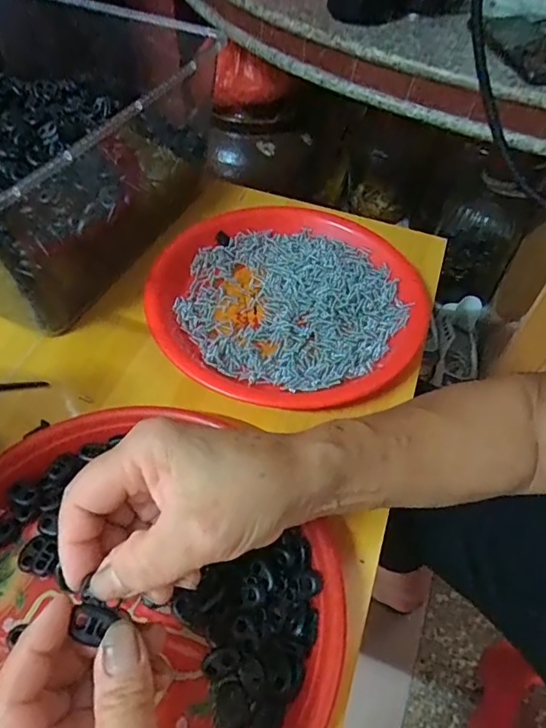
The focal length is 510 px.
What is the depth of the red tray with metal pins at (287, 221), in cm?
43.0
